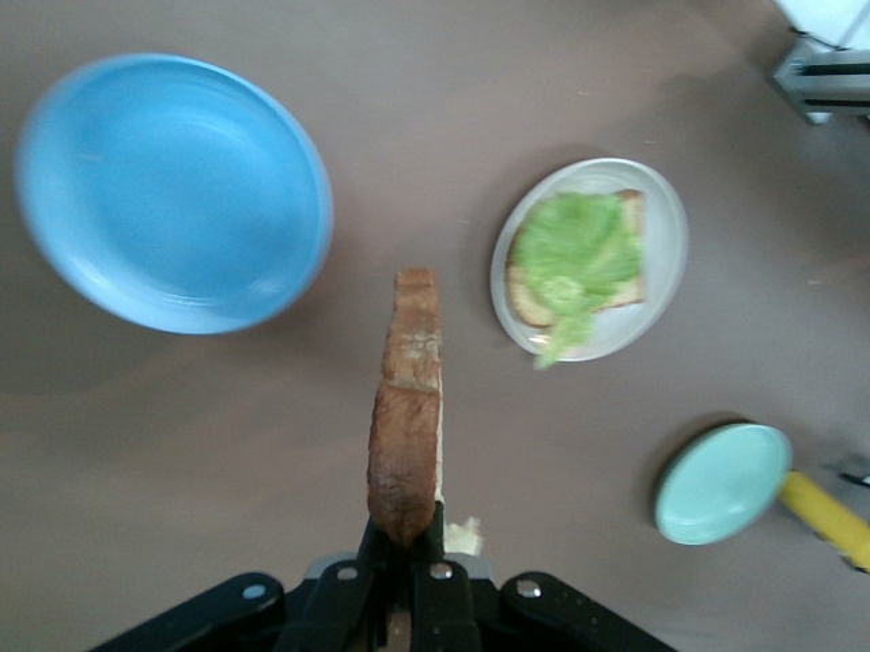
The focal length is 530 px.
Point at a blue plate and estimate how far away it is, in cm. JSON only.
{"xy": [177, 200], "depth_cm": 39.6}
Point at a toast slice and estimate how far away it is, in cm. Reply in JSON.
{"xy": [526, 306], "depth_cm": 50.2}
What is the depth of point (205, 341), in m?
0.453
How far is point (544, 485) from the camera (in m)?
0.648
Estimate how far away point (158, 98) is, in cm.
36.2
